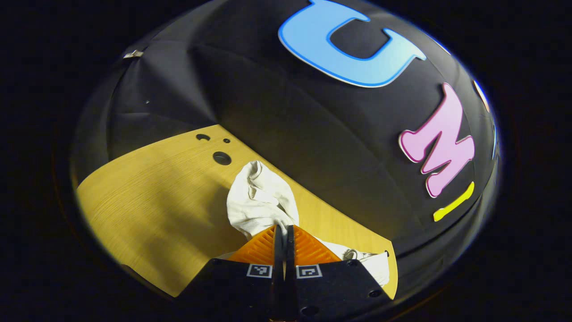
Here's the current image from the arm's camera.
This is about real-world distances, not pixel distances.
The straight-line distance between the spot at pixel column 226, row 69 and the spot at pixel column 380, row 131 is 43 centimeters.
The depth of the spot at pixel column 181, row 145 is 30 centimeters.
The depth at the spot at pixel column 201, row 116 is 40 centimeters.
The estimated depth of the spot at pixel column 380, row 131 from the camera is 27 centimeters.
The Euclidean distance from the spot at pixel column 292, row 211 to the spot at pixel column 181, row 145 measures 33 centimeters.
From the lens, the spot at pixel column 292, row 211 is about 16 centimeters away.
